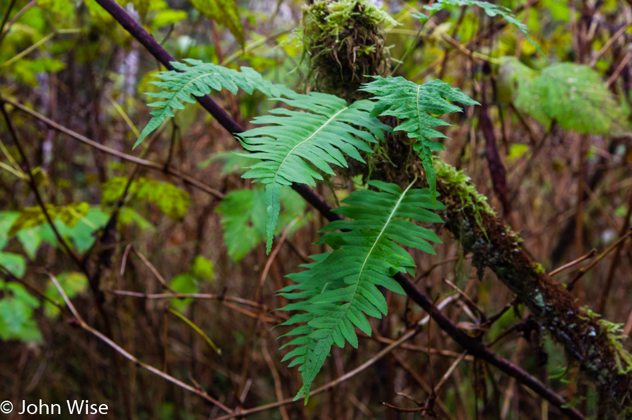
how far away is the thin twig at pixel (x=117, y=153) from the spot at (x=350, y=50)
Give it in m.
Roughly 0.375 meters.
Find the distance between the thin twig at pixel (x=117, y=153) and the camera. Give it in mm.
629 millimeters.
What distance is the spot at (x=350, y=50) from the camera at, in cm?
40.4 centimeters.
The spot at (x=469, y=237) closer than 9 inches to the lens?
no
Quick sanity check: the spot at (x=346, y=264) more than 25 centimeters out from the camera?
yes
